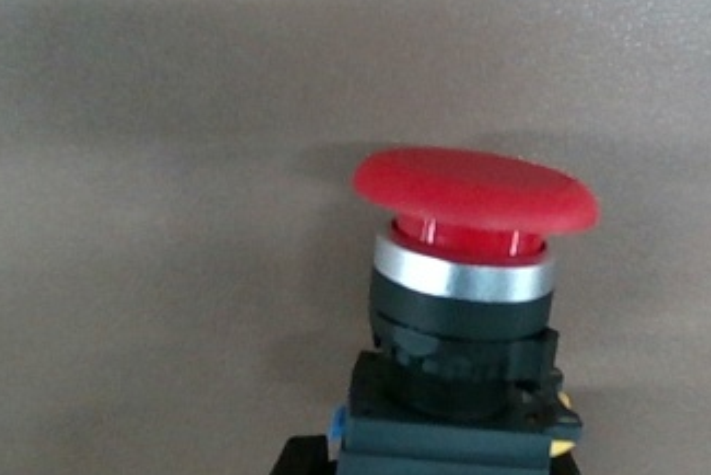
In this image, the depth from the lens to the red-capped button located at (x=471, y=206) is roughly 125 mm.
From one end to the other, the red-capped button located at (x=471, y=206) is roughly 36 mm.
